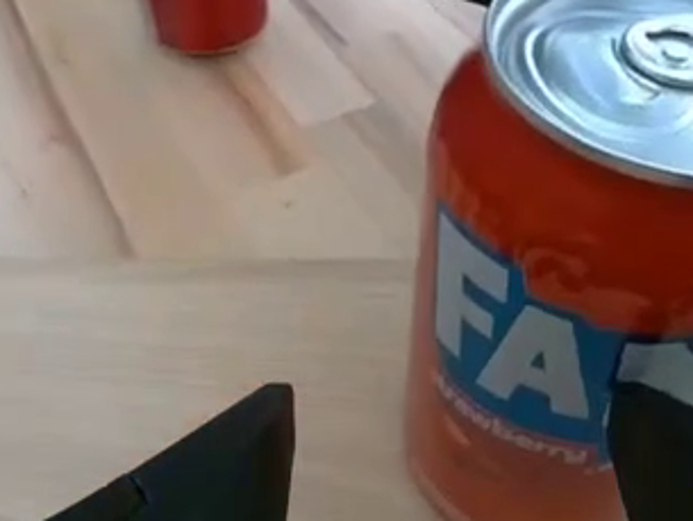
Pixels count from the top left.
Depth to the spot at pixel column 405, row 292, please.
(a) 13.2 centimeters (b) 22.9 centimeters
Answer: b
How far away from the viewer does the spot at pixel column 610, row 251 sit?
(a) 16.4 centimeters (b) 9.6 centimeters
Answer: b
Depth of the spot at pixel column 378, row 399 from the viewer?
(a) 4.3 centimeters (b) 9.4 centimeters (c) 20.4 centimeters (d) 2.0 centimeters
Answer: c
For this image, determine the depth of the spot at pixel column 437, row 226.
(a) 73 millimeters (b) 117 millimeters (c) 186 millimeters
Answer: b
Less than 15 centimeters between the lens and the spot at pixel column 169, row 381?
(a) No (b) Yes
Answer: a
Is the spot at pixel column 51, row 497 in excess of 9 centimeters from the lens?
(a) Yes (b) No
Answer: a
